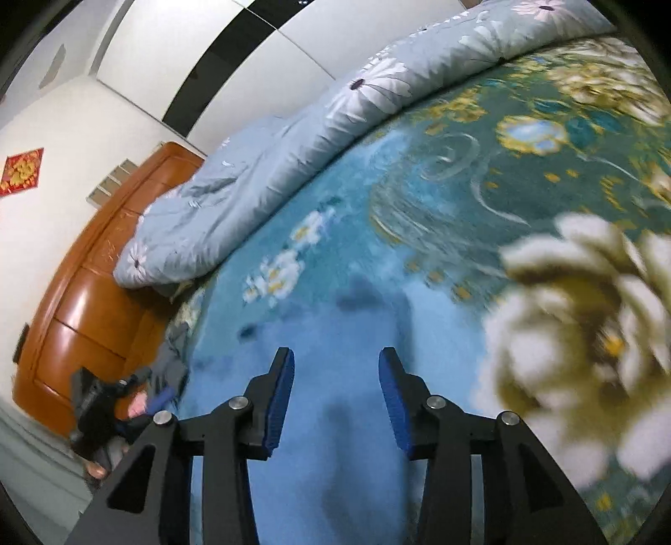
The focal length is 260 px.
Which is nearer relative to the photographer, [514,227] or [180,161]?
[514,227]

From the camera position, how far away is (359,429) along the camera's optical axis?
0.452 ft

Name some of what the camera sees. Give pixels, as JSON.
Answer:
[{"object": "wooden headboard", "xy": [92, 294]}]

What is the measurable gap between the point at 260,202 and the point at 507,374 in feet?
1.776

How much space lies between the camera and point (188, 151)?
1337mm

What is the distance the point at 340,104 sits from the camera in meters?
0.390

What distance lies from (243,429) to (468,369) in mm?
118

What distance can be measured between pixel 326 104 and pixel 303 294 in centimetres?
45.3

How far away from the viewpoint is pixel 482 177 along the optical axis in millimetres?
182

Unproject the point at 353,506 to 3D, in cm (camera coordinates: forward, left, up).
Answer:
(10.9, -1.1, -12.7)

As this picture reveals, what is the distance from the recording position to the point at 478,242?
0.160 m

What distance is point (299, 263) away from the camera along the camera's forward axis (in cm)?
34.3

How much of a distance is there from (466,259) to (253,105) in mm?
1755

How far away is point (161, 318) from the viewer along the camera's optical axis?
0.904 m

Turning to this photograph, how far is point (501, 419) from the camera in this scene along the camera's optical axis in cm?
6.3

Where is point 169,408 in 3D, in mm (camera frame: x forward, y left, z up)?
(431, 361, -264)

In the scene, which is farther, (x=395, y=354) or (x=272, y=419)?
(x=395, y=354)

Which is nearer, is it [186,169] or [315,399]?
[315,399]
